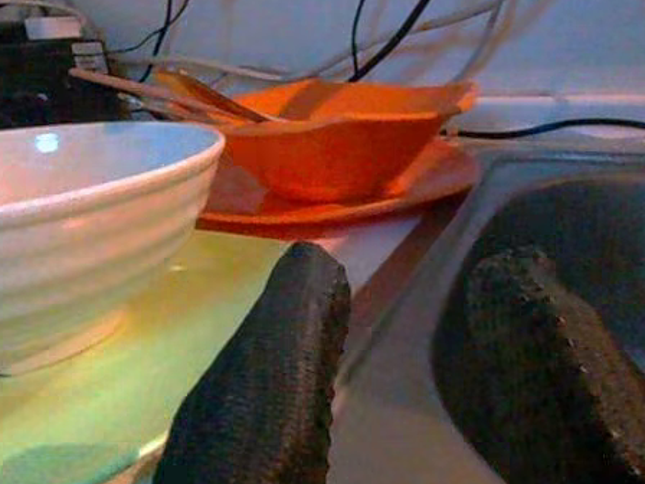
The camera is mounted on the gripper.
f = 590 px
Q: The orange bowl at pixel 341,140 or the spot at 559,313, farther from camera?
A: orange bowl at pixel 341,140
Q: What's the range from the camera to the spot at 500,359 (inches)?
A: 3.4
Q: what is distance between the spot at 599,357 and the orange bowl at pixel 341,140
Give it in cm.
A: 25.7
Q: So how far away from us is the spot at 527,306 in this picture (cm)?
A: 7.8
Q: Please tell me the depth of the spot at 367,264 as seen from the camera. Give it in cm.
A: 27.5
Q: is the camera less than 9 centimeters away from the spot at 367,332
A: no
